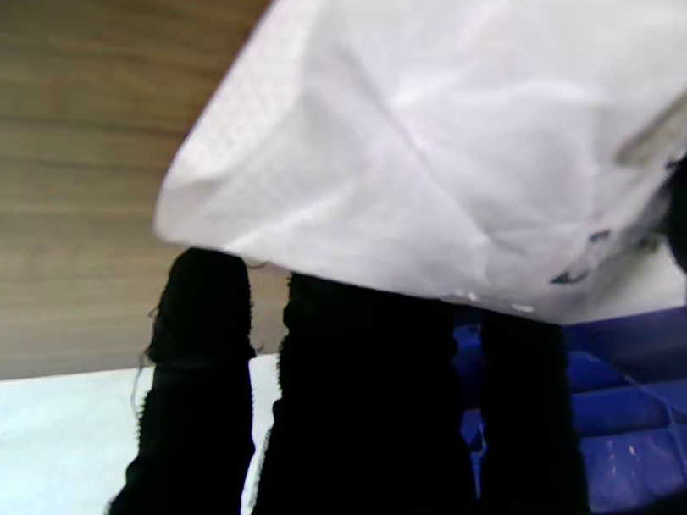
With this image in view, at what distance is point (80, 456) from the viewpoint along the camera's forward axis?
324mm

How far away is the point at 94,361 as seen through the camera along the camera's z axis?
9.61 inches

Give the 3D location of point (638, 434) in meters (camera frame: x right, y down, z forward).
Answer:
(0.113, 0.068, 0.169)

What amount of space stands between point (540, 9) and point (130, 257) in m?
0.10

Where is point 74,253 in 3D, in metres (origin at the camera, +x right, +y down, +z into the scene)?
(-0.058, -0.001, 0.104)

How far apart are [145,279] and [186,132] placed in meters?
0.07

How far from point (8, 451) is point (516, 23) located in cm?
38.7

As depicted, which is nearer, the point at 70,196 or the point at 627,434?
the point at 70,196

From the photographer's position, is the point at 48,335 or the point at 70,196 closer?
the point at 70,196

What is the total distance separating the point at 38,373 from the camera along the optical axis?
10.25 inches

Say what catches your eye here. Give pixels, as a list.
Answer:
- bag (458, 119)

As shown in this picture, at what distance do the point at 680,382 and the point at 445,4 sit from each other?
0.19 metres

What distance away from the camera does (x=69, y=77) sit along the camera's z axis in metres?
0.05

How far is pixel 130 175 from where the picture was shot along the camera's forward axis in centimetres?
7.6

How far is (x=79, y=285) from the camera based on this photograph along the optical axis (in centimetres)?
12.7

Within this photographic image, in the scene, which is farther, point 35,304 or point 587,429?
point 587,429

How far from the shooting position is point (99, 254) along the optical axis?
107 mm

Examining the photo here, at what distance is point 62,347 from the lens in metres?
0.20
